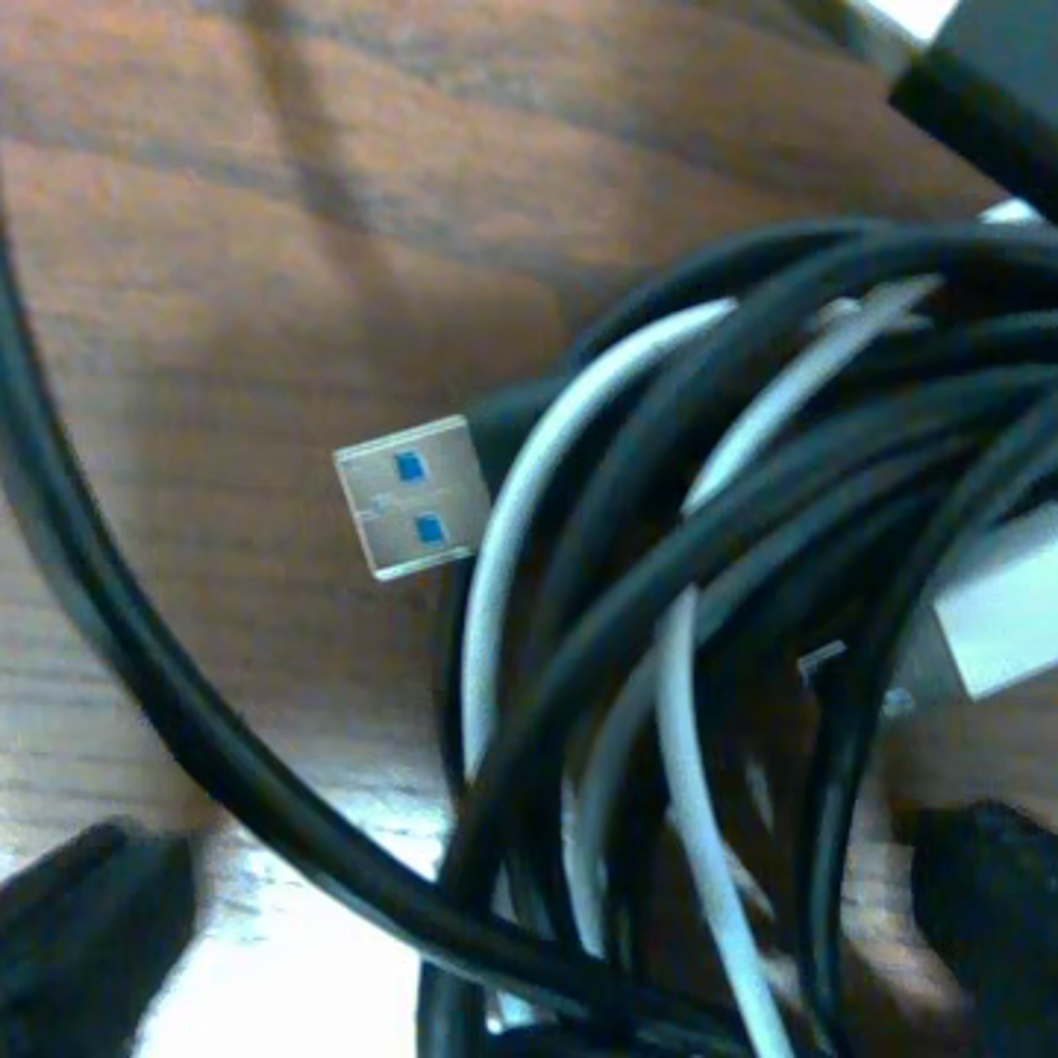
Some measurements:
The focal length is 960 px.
[INFO] width across the silver USB plug at pixel (407,471) (mm): 13
[INFO] the silver USB plug at pixel (407,471) distance from viewpoint (mm): 85
